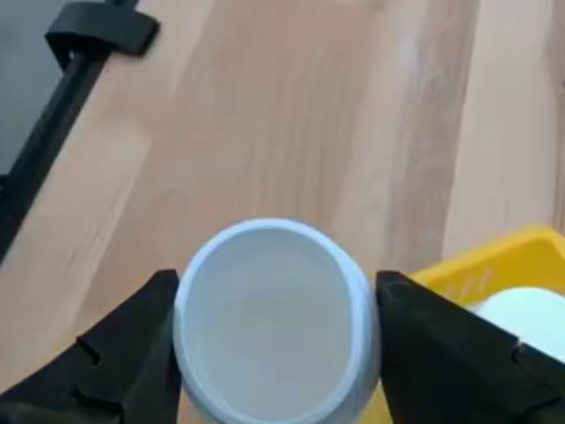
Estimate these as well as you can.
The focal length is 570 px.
The camera depth at the spot at [0, 129] is 116 centimetres.
Measured from the camera, the white pill bottle at [274, 337] is 9 centimetres away.
From the viewpoint, the spot at [524, 4] is farther than the spot at [159, 185] by approximately 5 centimetres.
Of the spot at [81, 91] and the spot at [435, 402], the camera is closer to the spot at [435, 402].
